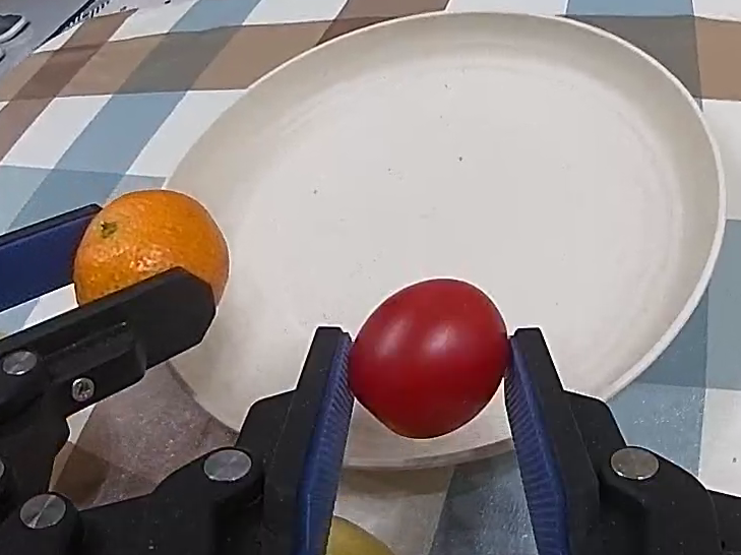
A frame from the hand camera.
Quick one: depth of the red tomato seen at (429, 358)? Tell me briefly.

Roughly 10.8cm.

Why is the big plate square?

It isn't square; the plate is round.

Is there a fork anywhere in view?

No, no fork is visible.

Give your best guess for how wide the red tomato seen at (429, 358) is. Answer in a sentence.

I'd say 3.1cm.

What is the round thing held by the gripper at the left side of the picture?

An orange citrus fruit

